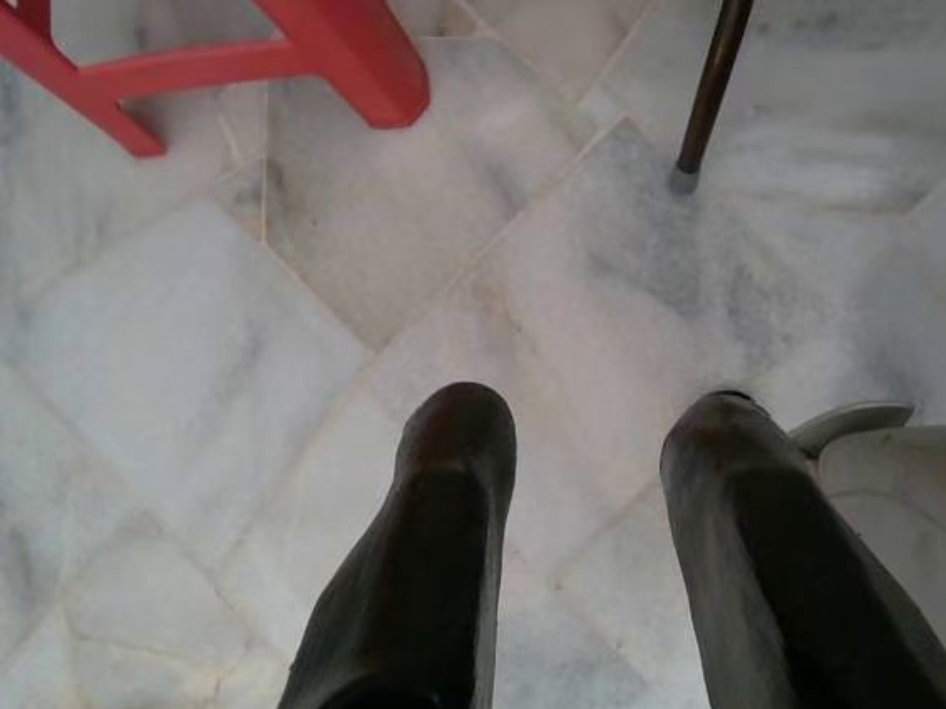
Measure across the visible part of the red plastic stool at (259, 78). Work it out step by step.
True size: about 33.6 cm
Edges: (32, 78), (426, 78)
Apparent size = 426 - 32 = 394 px
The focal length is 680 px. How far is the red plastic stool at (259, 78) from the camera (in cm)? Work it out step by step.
Distance = focal length * true size / apparent size = 680 * 33.6 / 394 = 58.0 cm
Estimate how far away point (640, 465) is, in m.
0.631
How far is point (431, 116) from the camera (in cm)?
66.3
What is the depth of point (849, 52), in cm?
61.2
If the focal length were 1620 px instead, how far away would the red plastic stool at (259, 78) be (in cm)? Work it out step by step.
Distance = focal length * true size / apparent size = 1620 * 33.6 / 394 = 138.2 cm
